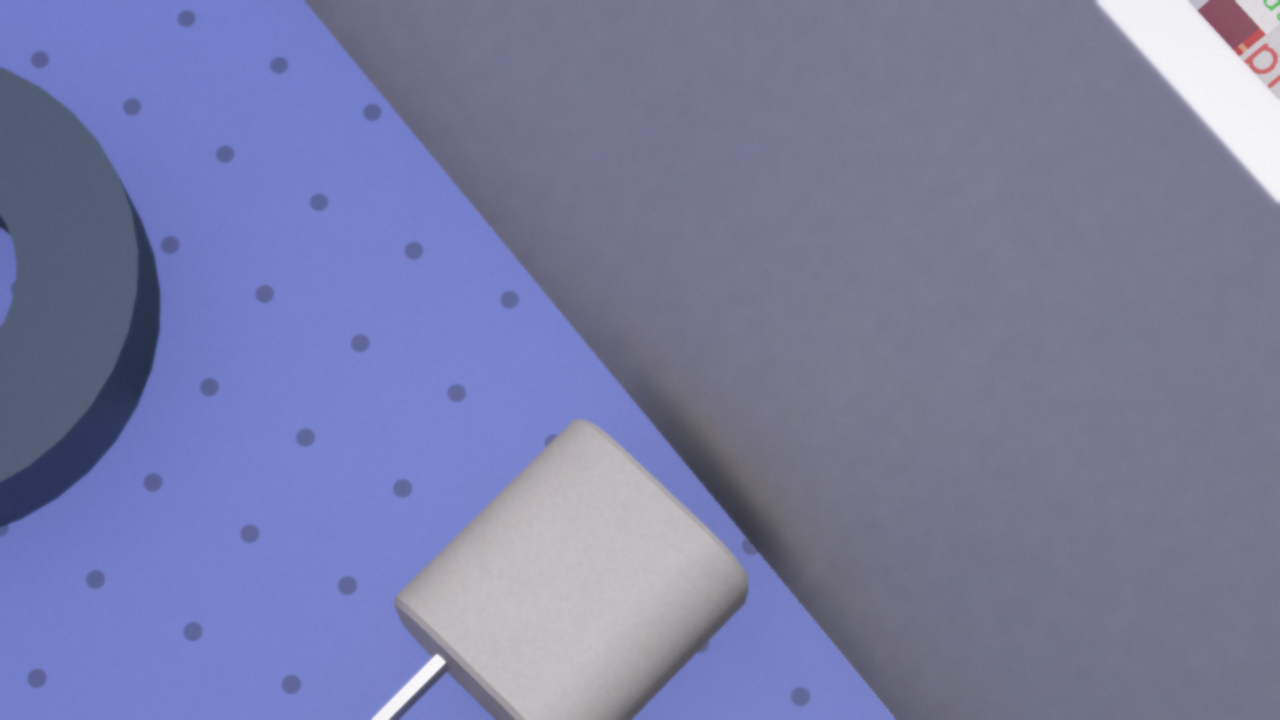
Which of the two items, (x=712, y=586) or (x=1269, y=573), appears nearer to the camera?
(x=1269, y=573)

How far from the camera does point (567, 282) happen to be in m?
0.372

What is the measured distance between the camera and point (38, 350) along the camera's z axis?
370 millimetres

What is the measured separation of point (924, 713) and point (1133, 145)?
189mm

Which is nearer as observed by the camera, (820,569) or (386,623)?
(820,569)

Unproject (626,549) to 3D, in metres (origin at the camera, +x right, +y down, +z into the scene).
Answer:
(-0.002, 0.024, 0.355)

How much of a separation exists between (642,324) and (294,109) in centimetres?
7.8

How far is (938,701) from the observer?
344mm

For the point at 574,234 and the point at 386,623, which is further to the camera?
the point at 386,623

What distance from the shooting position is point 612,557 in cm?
35.5

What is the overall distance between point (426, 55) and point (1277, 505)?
0.178 meters

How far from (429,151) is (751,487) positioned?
75mm

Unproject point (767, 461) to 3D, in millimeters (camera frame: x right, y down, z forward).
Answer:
(15, 12, 337)

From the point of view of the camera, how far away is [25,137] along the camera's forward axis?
37.8cm

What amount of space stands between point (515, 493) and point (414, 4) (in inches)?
2.54

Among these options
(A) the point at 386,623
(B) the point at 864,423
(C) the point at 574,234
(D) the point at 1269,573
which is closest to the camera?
(D) the point at 1269,573

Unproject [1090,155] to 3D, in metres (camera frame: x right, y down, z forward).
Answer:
(0.030, -0.013, 0.184)

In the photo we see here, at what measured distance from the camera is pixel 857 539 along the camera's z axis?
323 mm

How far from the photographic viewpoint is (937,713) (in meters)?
0.349

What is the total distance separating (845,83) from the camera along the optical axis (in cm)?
21.8

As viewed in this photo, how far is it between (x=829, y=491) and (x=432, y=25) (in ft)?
0.245

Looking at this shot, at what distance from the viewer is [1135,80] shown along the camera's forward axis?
170 mm

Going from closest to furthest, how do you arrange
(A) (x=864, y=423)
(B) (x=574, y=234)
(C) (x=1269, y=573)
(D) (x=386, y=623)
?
(C) (x=1269, y=573) → (A) (x=864, y=423) → (B) (x=574, y=234) → (D) (x=386, y=623)
